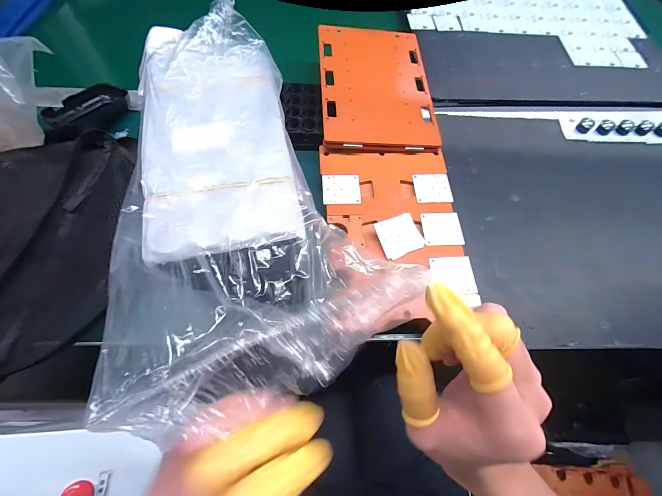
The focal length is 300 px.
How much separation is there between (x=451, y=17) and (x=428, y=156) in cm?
36.9

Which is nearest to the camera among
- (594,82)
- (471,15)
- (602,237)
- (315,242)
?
(315,242)

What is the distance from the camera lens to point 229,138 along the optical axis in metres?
0.23

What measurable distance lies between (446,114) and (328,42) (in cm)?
21.9

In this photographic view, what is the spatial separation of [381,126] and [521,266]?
0.26 m

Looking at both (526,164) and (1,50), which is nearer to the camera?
(1,50)

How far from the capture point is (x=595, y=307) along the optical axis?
37.4 centimetres

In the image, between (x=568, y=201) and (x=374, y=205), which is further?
(x=568, y=201)

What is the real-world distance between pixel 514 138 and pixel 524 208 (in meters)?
0.14

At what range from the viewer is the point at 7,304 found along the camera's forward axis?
31.7cm

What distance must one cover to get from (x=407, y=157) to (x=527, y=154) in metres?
0.21

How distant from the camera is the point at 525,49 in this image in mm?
560

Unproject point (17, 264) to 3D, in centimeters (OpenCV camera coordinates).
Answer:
(-34.0, 1.8, 33.0)

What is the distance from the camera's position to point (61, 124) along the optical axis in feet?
1.30

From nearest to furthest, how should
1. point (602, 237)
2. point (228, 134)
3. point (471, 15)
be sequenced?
point (228, 134) < point (602, 237) < point (471, 15)

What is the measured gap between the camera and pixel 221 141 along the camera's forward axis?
227mm

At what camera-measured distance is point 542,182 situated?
1.448 ft

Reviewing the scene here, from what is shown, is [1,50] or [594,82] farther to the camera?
[594,82]

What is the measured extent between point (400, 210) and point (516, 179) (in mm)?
204

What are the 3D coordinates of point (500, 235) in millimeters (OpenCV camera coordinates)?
(225, -17, 403)

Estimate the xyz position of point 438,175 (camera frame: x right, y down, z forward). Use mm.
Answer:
(143, -96, 404)

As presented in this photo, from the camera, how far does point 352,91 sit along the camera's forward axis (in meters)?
0.43

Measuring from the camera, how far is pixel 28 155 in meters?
0.37
